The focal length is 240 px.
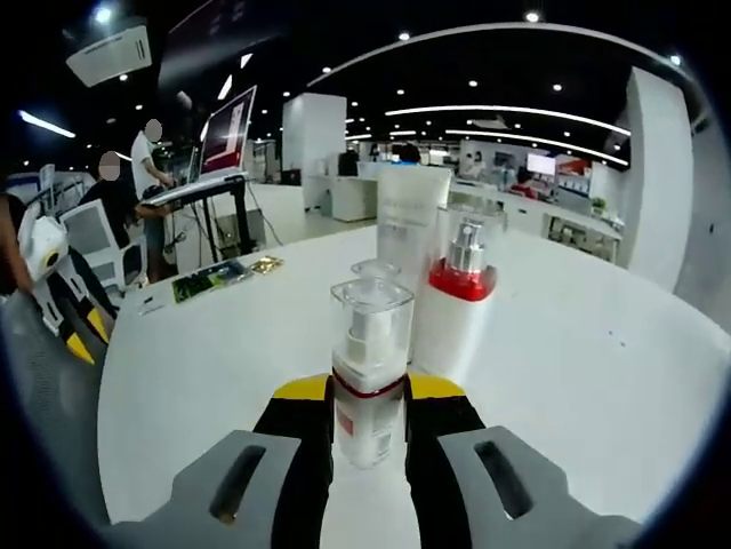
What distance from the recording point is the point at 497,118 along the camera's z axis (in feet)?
14.492

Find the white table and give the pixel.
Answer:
(594, 376)

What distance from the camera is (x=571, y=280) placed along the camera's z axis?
0.429m

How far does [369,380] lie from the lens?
89mm

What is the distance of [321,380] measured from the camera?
0.326 feet

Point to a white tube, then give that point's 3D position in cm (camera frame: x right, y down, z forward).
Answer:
(408, 235), at (2.6, -2.3, 15.3)

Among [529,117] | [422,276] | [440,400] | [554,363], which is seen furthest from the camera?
[529,117]

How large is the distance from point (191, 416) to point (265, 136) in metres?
5.788

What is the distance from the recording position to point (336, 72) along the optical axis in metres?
3.051

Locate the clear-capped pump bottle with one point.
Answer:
(370,372)

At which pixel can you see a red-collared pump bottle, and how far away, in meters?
[456,303], 0.128 meters

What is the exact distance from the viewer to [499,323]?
0.301m

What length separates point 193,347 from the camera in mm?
232

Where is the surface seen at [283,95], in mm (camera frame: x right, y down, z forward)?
(-1682, -3513, 3712)

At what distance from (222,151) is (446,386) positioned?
74.8 centimetres

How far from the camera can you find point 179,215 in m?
1.341

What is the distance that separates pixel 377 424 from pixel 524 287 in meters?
0.429

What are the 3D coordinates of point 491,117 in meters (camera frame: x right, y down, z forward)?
(3.050, -3.768, 4.494)

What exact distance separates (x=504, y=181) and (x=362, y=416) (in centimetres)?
578.4

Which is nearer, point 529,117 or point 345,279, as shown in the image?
point 345,279

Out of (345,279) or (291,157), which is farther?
(291,157)
